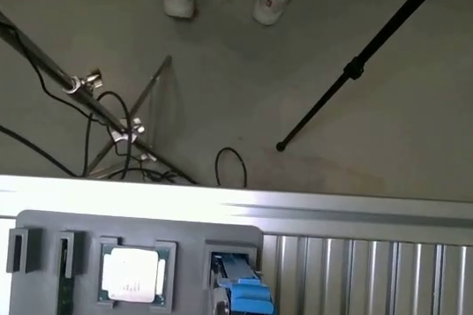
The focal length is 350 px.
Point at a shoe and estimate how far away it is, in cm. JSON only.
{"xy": [174, 7], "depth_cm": 109.4}
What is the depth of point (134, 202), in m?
0.30
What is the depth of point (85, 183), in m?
0.30
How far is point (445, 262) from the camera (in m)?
0.30
